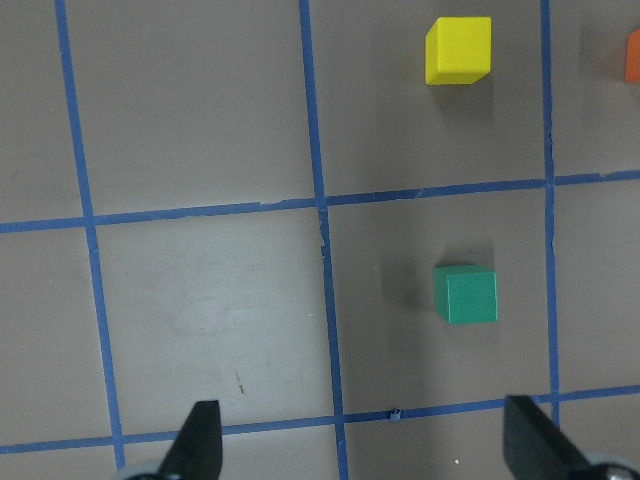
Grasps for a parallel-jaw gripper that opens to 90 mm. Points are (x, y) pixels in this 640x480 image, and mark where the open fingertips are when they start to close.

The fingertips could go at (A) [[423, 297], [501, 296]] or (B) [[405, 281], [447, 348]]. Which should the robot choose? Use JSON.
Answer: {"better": "A", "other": "slips"}

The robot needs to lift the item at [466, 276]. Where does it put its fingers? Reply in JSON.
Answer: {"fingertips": [[424, 296], [499, 288]]}

